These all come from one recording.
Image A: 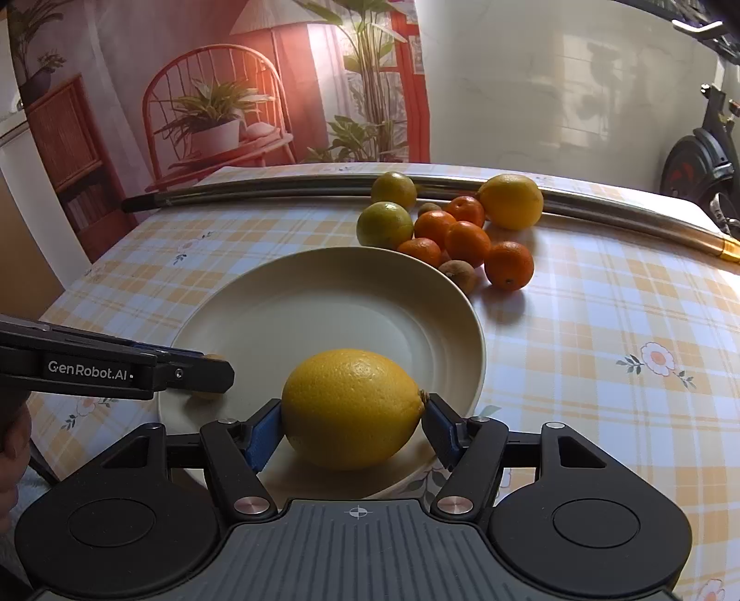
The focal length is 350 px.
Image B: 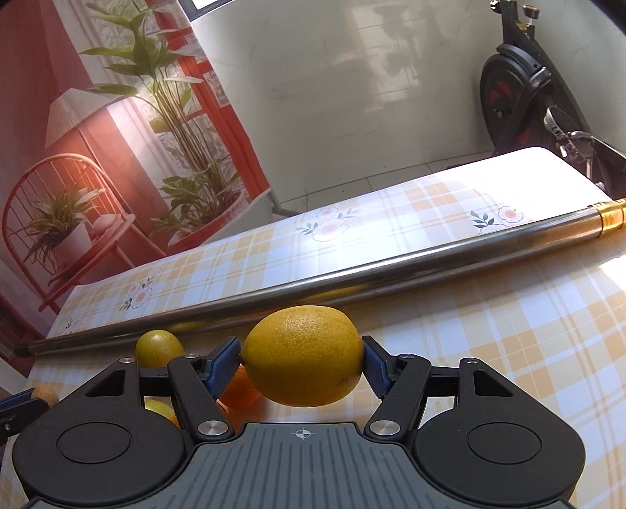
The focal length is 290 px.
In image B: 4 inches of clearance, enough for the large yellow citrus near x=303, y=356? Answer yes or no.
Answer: yes
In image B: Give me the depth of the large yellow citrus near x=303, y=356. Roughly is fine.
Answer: Looks like 4 inches.
